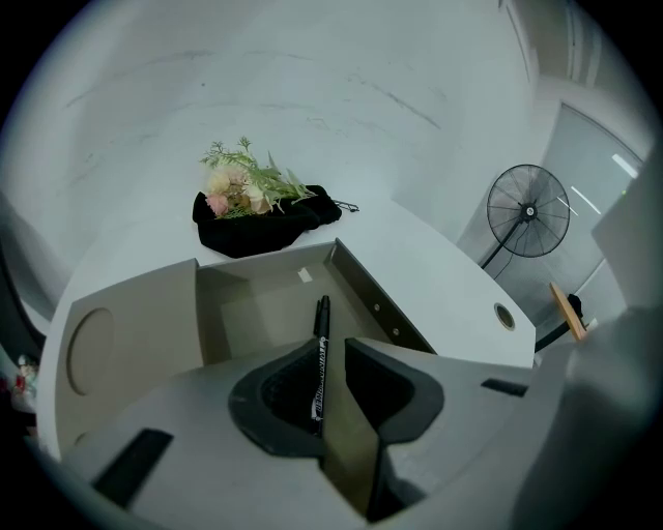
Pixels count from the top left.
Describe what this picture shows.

A gripper holds a black marker over an open box on a white table, with flowers on a black cloth behind it and a fan in the background.

Measure the straight-line distance from the small bouquet seen at (x=249, y=186) to the black pen seen at (x=322, y=320). (in centimeters) A rough figure will do. Format: JSON

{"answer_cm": 23}

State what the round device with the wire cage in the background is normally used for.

moving air to cool a room

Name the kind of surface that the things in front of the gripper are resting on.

a white tabletop

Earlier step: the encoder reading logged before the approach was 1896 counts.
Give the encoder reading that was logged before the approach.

1896 counts

From where this photo was taken, how far away is the white worktop seen at (x=435, y=264) in centimeters? A rough figure will do. Format: JSON

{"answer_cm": 29}

I'd like to know the distance between the open box seen at (x=254, y=311) and the white worktop seen at (x=435, y=264). (in centimeters) A rough figure will do. Format: JSON

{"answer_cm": 33}

Please report the distance between the lens and point (x=445, y=182). (in centimeters) A rough figure will do. Format: JSON

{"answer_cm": 63}

